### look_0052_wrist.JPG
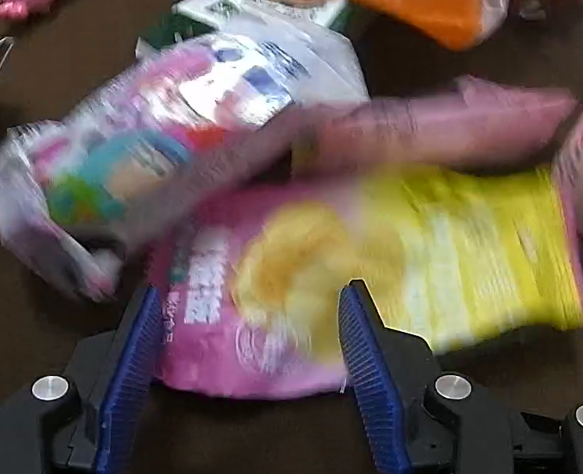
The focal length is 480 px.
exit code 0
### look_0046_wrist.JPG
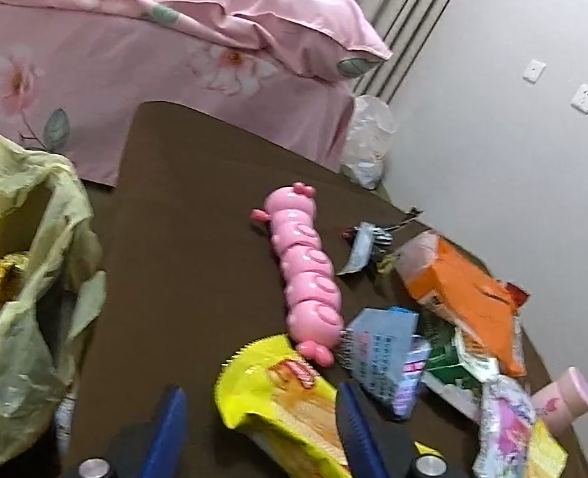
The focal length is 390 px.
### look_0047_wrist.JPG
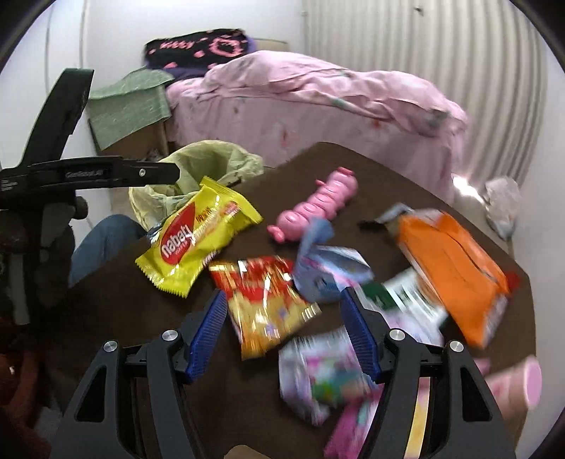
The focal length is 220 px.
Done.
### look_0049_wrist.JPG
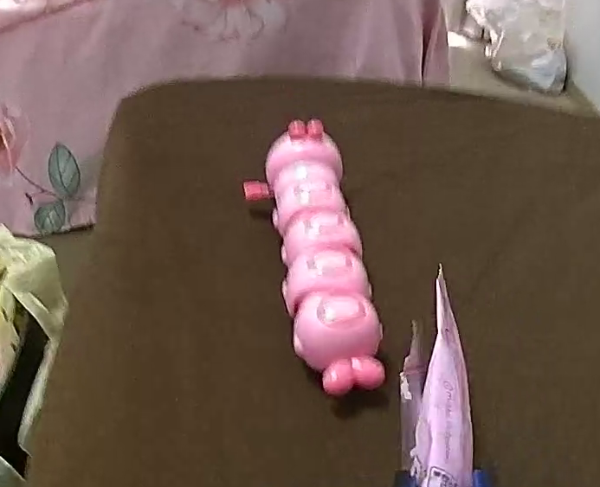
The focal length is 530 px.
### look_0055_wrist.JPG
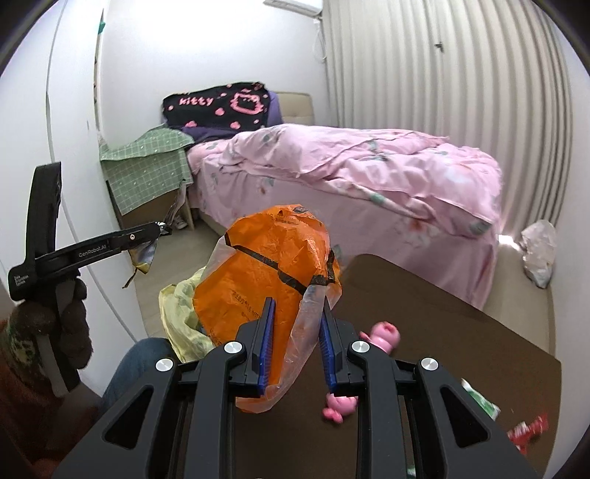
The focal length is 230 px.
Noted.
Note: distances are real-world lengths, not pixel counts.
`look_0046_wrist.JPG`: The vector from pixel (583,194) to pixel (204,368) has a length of 1113 mm.
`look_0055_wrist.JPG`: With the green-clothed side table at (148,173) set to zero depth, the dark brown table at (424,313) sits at -953 mm.
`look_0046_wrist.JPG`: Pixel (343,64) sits 463 mm from the camera.
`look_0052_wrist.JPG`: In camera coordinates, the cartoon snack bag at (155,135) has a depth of 121 mm.
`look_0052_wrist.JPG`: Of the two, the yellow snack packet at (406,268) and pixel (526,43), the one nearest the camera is the yellow snack packet at (406,268).
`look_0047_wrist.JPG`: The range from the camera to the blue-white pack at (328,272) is 177 mm.
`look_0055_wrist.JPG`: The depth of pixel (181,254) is 1437 mm.
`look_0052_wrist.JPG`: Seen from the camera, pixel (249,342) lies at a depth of 120 mm.
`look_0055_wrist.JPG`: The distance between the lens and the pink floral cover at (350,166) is 600 mm.
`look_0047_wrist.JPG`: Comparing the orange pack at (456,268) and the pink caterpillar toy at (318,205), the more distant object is the pink caterpillar toy.
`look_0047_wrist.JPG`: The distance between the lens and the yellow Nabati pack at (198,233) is 191 mm.
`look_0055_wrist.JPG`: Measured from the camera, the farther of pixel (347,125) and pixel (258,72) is pixel (347,125).
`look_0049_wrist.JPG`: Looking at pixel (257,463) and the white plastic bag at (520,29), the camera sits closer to pixel (257,463).
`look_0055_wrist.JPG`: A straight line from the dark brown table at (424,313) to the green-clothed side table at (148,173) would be 1671 mm long.
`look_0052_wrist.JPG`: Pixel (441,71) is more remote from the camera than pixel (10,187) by 78 mm.
